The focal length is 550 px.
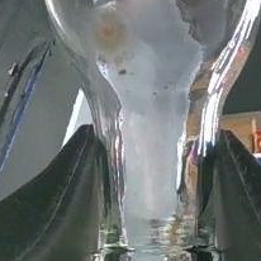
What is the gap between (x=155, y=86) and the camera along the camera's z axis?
12.2 cm

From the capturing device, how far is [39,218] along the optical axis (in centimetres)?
8.8

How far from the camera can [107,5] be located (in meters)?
0.119

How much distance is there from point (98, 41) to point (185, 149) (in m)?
0.032

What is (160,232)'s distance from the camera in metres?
0.124

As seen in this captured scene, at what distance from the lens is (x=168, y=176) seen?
12.5 centimetres

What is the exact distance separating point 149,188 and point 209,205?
0.016 meters

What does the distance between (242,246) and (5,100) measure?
279mm

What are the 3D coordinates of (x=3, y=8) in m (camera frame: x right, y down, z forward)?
(-0.082, -0.080, 0.354)

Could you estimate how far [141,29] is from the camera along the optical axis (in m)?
0.120

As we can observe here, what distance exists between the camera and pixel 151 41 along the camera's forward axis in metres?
0.120

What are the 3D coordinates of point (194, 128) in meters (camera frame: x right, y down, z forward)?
(0.015, -0.001, 0.126)

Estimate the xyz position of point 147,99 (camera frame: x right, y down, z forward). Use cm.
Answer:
(0.4, -0.7, 12.3)

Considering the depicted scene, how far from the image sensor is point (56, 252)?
0.086m

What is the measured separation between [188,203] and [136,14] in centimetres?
4.4

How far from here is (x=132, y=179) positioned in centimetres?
12.5
